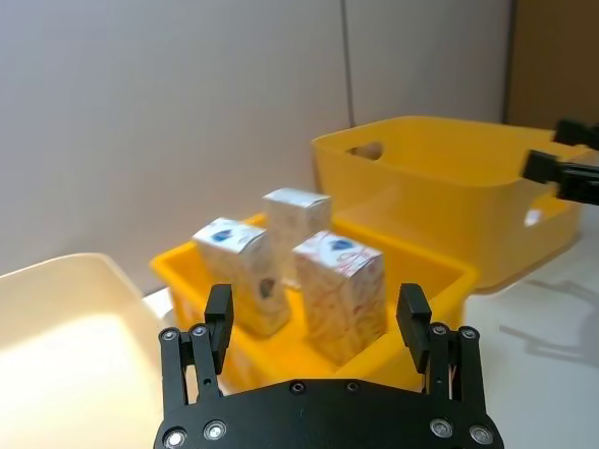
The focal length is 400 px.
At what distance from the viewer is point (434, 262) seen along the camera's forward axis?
0.327 m

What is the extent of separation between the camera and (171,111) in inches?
16.85

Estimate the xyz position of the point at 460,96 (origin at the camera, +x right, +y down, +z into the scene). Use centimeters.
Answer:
(30.5, -24.2, 74.9)

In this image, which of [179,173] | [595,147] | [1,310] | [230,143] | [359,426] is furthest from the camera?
[230,143]

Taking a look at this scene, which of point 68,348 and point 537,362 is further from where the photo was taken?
point 68,348

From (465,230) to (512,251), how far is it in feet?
0.203

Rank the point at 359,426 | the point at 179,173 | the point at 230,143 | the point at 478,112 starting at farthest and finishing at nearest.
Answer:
1. the point at 478,112
2. the point at 230,143
3. the point at 179,173
4. the point at 359,426

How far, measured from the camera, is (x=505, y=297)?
38.2 cm

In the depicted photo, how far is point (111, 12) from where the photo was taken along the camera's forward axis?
369mm

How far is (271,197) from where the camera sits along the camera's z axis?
406mm

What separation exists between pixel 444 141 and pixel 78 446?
0.555m

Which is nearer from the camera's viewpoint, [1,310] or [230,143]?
[1,310]

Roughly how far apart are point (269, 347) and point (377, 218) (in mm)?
197

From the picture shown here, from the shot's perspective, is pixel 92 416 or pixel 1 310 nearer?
pixel 92 416

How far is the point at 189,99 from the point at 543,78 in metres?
0.690

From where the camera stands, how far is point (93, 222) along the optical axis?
0.410 meters

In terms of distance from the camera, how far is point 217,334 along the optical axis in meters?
0.163

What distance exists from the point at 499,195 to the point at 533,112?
1.926 ft

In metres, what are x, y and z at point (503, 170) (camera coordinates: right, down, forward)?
(0.269, -0.071, 0.523)

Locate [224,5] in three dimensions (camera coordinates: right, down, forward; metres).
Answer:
(-0.081, -0.238, 0.432)

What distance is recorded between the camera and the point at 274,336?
36.5 cm

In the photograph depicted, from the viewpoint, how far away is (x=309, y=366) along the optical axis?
0.330 meters

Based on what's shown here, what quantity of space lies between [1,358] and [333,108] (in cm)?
47.7
